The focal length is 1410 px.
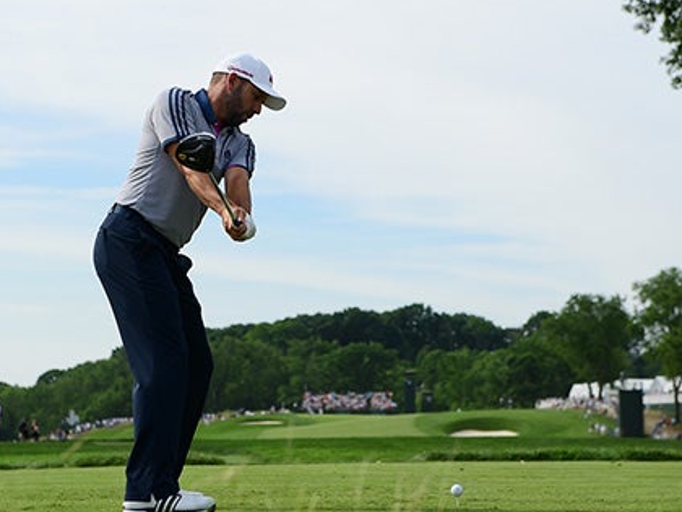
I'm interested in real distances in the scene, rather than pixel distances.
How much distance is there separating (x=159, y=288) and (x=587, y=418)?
2116 inches

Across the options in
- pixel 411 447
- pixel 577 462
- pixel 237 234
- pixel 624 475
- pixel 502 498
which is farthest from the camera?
pixel 411 447

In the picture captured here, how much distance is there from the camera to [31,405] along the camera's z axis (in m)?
62.5

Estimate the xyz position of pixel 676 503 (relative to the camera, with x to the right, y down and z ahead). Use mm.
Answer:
(1834, 1351, 7868)

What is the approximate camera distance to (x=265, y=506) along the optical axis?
691 cm

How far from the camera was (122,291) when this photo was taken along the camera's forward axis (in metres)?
6.40

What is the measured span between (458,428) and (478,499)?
4457 centimetres

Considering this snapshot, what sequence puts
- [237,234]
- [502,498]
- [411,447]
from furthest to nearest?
1. [411,447]
2. [502,498]
3. [237,234]

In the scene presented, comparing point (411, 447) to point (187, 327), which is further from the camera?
point (411, 447)

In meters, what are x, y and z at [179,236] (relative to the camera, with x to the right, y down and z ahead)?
(-0.75, -0.09, 6.55)

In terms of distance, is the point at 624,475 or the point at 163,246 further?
the point at 624,475

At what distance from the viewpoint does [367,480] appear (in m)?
10.5

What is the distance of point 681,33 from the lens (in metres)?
31.1

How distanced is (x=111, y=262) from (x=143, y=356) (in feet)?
1.49

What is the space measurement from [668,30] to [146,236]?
87.9ft

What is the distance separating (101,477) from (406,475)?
2608 millimetres

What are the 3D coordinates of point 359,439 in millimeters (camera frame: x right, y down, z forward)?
(423, 4220, 32624)

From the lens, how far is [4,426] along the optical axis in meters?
59.9

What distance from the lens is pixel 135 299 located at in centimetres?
638

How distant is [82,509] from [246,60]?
2.34 metres

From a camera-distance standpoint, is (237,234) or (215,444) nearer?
(237,234)

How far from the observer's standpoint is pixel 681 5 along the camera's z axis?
31.6 meters

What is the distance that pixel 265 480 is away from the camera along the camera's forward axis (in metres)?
10.5
